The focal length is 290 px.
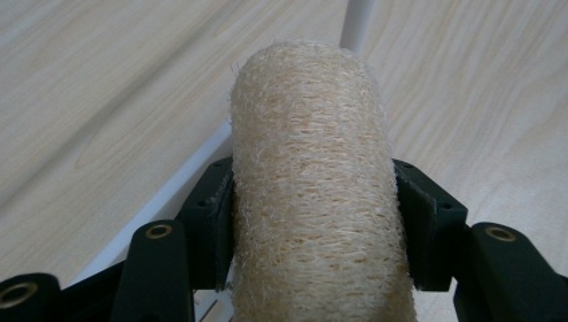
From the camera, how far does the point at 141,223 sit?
0.370 feet

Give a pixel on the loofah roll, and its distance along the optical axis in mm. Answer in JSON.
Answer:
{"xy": [315, 195], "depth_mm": 57}

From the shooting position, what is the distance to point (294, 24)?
0.574ft

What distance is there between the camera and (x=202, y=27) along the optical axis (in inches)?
6.82

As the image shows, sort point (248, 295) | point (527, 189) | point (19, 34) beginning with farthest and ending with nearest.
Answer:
point (19, 34) → point (527, 189) → point (248, 295)

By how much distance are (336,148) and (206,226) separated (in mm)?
34

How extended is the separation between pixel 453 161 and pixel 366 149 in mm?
100

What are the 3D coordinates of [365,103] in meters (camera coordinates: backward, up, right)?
(-0.068, 0.013, 0.019)

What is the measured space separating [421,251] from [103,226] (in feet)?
0.420

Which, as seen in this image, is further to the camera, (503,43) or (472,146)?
(503,43)

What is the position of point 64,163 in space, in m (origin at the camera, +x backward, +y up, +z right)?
(-0.140, -0.001, -0.107)

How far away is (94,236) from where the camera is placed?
0.127 meters

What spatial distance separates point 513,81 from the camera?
0.160 m

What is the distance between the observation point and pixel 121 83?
0.518 feet

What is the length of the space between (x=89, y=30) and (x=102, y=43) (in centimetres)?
1.4

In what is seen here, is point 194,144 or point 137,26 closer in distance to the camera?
point 194,144

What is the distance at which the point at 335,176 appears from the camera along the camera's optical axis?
0.192 feet

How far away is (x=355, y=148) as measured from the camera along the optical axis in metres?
0.062
